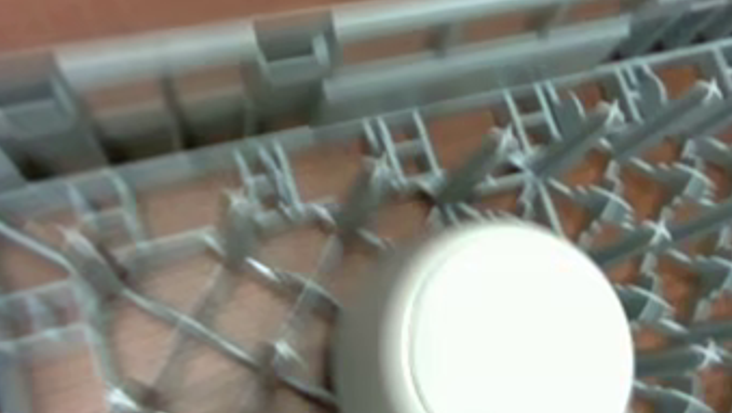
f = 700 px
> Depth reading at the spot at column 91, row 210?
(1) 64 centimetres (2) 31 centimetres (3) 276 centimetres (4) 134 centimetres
(2) 31 centimetres
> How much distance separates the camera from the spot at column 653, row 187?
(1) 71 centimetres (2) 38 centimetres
(2) 38 centimetres
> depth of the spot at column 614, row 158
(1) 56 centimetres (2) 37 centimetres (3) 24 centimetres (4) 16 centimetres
(2) 37 centimetres
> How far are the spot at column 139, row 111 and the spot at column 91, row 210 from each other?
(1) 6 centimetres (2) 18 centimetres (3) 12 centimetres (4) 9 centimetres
(1) 6 centimetres
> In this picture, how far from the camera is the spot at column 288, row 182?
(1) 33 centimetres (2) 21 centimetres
(1) 33 centimetres
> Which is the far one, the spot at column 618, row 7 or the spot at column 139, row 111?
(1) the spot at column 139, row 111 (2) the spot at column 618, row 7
(2) the spot at column 618, row 7
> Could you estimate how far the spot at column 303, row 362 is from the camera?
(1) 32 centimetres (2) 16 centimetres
(1) 32 centimetres
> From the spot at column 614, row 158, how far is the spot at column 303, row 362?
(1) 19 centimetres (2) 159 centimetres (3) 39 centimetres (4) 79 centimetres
(1) 19 centimetres
